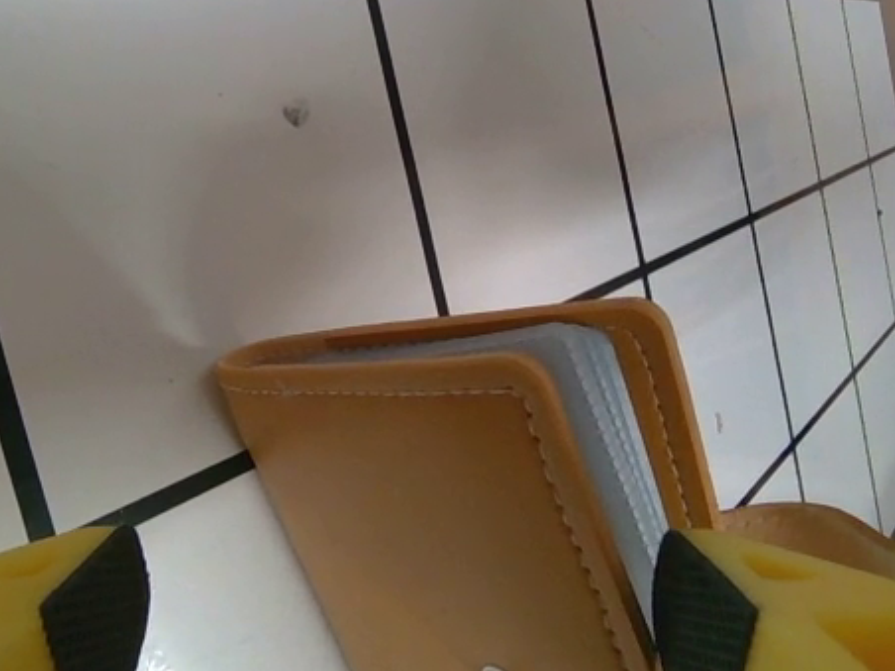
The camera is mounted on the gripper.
(1) How far ahead, along the approach direction, is the wallet seen at (478, 478) from the gripper fingers? Use cm.
Solution: 0.8
(2) How far is the wallet seen at (478, 478) displaced sideways from the gripper fingers? Use cm. Use signs: + is right.
Solution: 1.0
(3) How far vertically does the wallet seen at (478, 478) sit from the gripper's forward line, in the gripper's own frame? Use cm. Positive means down.
Solution: -0.7
